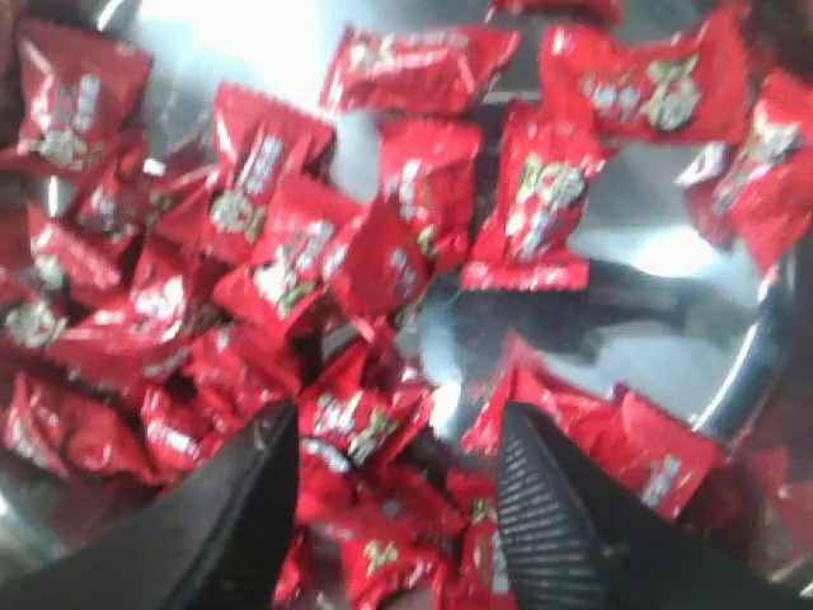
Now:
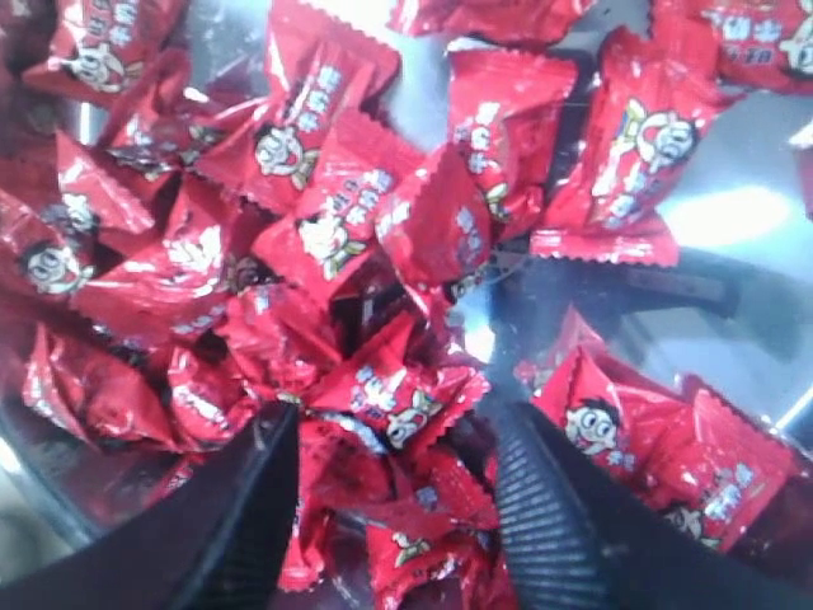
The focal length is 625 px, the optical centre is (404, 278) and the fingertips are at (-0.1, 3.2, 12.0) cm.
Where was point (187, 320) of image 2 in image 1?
[156, 362]
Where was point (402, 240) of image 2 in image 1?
[344, 278]
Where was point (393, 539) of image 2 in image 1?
[364, 549]
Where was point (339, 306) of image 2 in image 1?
[296, 341]
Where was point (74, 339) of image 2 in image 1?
[51, 386]
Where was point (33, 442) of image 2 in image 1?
[17, 484]
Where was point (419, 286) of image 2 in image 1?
[365, 318]
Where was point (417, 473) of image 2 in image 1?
[380, 487]
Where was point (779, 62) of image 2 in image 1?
[643, 120]
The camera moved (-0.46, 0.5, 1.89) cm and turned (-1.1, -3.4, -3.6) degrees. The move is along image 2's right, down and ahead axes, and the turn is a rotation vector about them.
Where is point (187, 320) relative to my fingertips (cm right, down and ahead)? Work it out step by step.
Same point in image 1: (156, 362)
Lens distortion: small, but the point shifts too little to triangulate reliably
Depth ≈ 14.4 cm
Right of the camera = (x - centre x) × depth / focal length = (187 - 404) × 14.4 / 625 = -5.0 cm
Down from the camera = (y - centre y) × depth / focal length = (320 - 278) × 14.4 / 625 = 1.0 cm
Offset = (right, down, depth) - fingertips = (-5.0, 1.0, 14.4) - (-0.1, 3.2, 12.0) = (-4.9, -2.2, 2.4) cm
Between the fingers? no
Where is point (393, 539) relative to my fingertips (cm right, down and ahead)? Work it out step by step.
Same point in image 1: (364, 549)
Lens distortion: small
Without the rotation = (364, 549) rotated by (1.1, 3.4, 3.6) degrees = (385, 532)
Disparity in x = 385 - 393 = -8 px, too small to triangulate
Depth ≈ 14.8 cm
Right of the camera = (x - centre x) × depth / focal length = (393 - 404) × 14.8 / 625 = -0.3 cm
Down from the camera = (y - centre y) × depth / focal length = (539 - 278) × 14.8 / 625 = 6.2 cm
Offset = (right, down, depth) - fingertips = (-0.3, 6.2, 14.8) - (-0.1, 3.2, 12.0) = (-0.2, 3.0, 2.8) cm
Between the fingers? no
